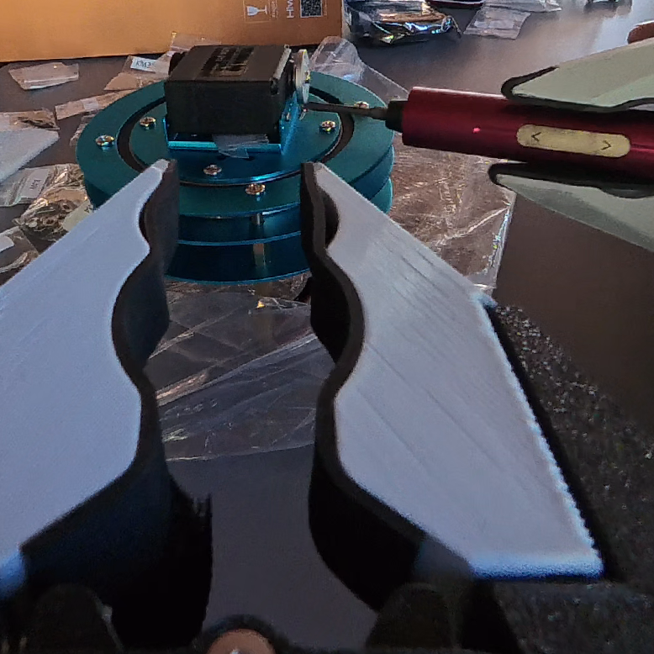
**For this image, determine the depth of point (x=415, y=455). Give it in millimeters. Return JSON.**
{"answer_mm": 78}

**Tell me how far into the scene point (x=142, y=540) sits, measured from the camera. Give it in millimeters. Return JSON.**
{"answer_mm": 76}

**Quick one: depth of point (x=86, y=540), in millimeters? Return JSON.**
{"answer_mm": 67}

**Say the depth of point (x=234, y=51). Give it in millimeters. Return JSON.**
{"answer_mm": 241}

**Please compute the straight-line distance between point (x=142, y=540) and point (x=234, y=51). Give it in millimeters. Return JSON.**
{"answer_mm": 209}

**How far is point (x=105, y=403) to point (x=415, y=455), in millimeters? Return JSON.**
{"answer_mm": 36}

